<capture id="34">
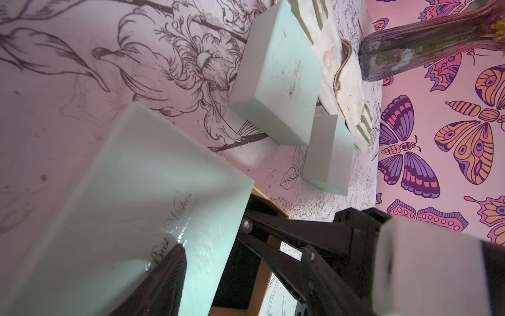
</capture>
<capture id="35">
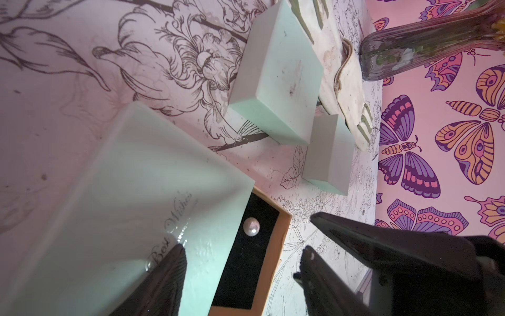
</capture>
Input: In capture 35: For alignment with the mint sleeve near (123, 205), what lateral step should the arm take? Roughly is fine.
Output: left by 5 centimeters
